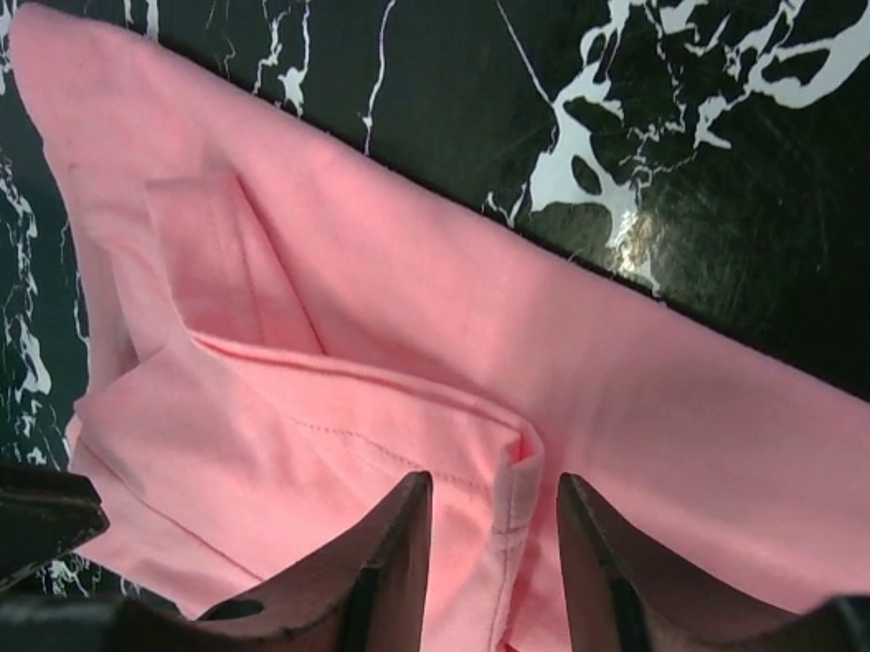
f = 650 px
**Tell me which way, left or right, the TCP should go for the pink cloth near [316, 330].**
Left.

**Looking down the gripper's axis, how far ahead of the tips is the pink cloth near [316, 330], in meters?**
0.061 m from the fingertips.

